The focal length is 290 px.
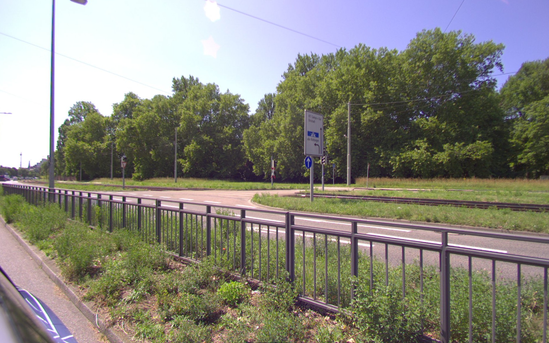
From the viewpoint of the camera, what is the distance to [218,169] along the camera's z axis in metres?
65.9

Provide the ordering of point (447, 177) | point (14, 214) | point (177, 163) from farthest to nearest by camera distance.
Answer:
point (177, 163)
point (447, 177)
point (14, 214)

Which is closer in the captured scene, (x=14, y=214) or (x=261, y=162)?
(x=14, y=214)

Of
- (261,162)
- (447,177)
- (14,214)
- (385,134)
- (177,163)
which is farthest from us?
(177,163)

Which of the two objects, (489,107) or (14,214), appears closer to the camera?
(14,214)

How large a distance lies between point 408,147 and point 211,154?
151 ft

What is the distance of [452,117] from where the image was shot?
4076 cm

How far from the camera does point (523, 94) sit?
51.6 m

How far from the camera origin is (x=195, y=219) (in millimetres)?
10202

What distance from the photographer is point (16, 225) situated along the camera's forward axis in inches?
301

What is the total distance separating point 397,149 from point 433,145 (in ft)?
32.8

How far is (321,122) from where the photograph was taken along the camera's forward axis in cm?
1450

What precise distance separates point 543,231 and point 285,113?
42.9 meters

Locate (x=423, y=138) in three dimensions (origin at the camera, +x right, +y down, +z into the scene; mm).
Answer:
(21973, -4505, 40795)

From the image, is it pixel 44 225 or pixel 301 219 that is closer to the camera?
pixel 44 225

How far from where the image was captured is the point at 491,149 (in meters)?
35.6

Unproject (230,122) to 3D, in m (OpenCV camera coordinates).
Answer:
(-9.33, -11.09, 67.68)

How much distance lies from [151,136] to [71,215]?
2523 inches

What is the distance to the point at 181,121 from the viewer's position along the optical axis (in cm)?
6484

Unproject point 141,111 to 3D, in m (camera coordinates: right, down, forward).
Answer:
(-32.19, -14.50, 71.58)

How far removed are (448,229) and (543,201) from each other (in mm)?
10443

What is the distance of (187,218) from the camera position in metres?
10.5

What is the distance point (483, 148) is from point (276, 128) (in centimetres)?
3622
